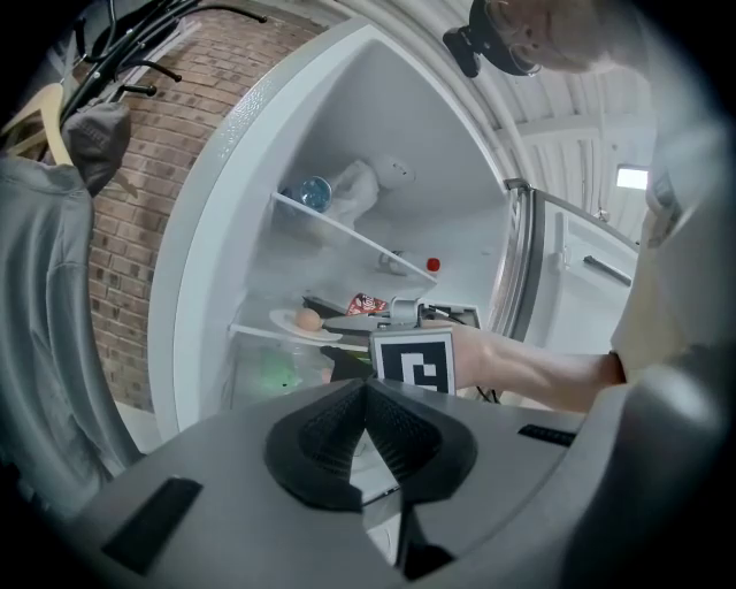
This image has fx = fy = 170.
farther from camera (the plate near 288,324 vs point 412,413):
plate near 288,324
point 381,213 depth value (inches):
23.1
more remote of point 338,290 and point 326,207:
point 338,290
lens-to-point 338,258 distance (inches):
22.5
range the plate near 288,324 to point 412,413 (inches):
11.0
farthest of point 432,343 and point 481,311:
point 481,311
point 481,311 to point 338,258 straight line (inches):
17.5
